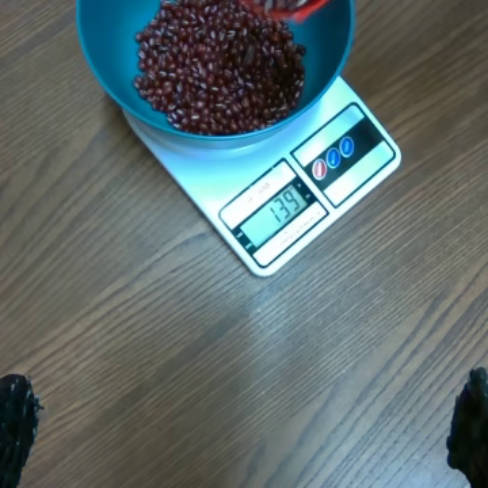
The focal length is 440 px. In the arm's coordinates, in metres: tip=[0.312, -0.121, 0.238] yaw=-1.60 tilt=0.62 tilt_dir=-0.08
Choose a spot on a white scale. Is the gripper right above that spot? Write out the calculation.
White scale: pixel (271, 189)
Where the gripper would land: (237, 340)
Gap right in the image ≈ 0.024 m
Gap up in the image ≈ 0.114 m
Image right, in the arm's axes = (cos(yaw), sin(yaw)) = (cos(-1.60), sin(-1.60)) = (-0.029, -1.000)
Image up, in the arm's axes = (-sin(yaw), cos(yaw)) = (1.000, -0.029)
Move = gap right * image right + gap up * image up = 0.024 * (-0.029, -1.000) + 0.114 * (1.000, -0.029) = (0.113, -0.027) m
New position = tip + move = (0.312, -0.121) + (0.113, -0.027) = (0.425, -0.148) m
Distance to move = sqrt(0.113^2 + (-0.027)^2) = 0.116 m
Lined up (within 0.02 m)? 0.116 >= 0.02, so no
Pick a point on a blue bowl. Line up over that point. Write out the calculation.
Blue bowl: pixel (111, 19)
Where the gripper would land: (237, 340)
Gap right in the image ≈ -0.088 m
Gap up in the image ≈ 0.213 m
Image right, in the arm's axes = (cos(yaw), sin(yaw)) = (cos(-1.60), sin(-1.60)) = (-0.029, -1.000)
Image up, in the arm's axes = (-sin(yaw), cos(yaw)) = (1.000, -0.029)
Move = gap right * image right + gap up * image up = -0.088 * (-0.029, -1.000) + 0.213 * (1.000, -0.029) = (0.216, 0.082) m
New position = tip + move = (0.312, -0.121) + (0.216, 0.082) = (0.528, -0.039) m
Distance to move = sqrt(0.216^2 + 0.082^2) = 0.231 m
Lined up before moving (within 0.02 m)? 0.231 >= 0.02, so no
